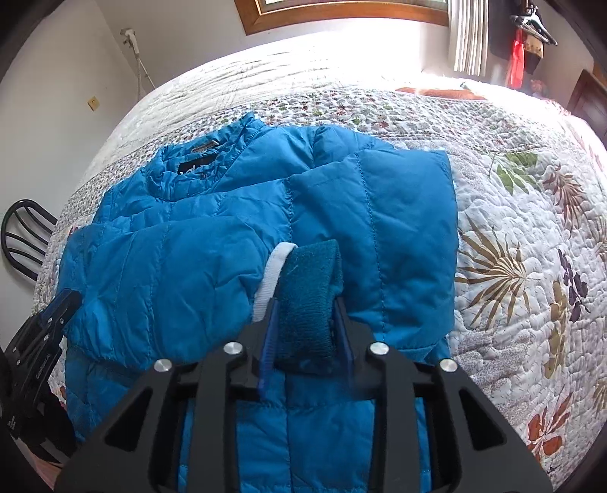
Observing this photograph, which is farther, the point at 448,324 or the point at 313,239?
the point at 313,239

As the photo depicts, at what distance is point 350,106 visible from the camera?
27.6 cm

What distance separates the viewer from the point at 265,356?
3.04 inches

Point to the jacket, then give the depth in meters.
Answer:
(228, 235), 0.153 meters

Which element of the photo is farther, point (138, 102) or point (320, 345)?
point (138, 102)

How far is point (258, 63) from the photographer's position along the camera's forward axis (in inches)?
19.70

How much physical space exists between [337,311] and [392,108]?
0.980 feet

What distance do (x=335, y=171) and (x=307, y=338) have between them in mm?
122

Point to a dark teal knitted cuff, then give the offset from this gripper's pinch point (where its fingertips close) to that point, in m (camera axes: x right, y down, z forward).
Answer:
(311, 296), offset (0.003, -0.013, -0.016)

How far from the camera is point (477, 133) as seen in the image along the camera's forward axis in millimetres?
250

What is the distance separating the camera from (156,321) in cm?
13.9

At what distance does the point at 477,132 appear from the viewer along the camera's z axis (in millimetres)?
251

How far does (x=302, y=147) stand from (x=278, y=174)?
0.04m

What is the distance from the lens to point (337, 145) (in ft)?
0.67

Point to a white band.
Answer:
(271,281)

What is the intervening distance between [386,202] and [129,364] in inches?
9.00

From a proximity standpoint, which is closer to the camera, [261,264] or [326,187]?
[261,264]

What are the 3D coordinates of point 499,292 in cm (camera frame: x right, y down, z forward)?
(15.3, 3.5, 13.3)

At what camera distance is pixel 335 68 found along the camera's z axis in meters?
0.39

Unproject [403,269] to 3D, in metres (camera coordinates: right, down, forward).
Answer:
(0.058, 0.012, 0.126)
